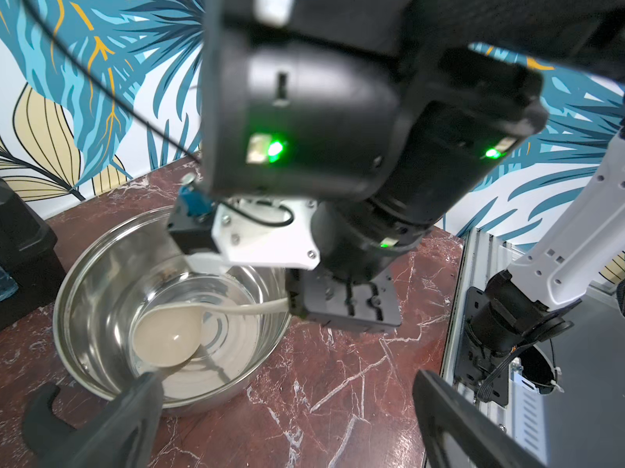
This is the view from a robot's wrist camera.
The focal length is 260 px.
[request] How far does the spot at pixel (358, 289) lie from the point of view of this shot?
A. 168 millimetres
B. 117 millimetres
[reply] A. 168 millimetres
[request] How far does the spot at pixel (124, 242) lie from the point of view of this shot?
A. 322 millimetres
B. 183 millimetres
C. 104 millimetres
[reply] A. 322 millimetres
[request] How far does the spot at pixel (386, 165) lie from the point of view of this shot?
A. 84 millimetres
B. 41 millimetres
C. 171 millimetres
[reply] A. 84 millimetres
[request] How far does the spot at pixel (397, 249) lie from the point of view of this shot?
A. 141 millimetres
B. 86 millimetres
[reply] A. 141 millimetres
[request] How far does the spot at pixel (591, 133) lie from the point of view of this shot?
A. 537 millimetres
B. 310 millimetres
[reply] A. 537 millimetres
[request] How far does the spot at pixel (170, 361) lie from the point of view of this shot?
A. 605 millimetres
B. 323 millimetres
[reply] B. 323 millimetres
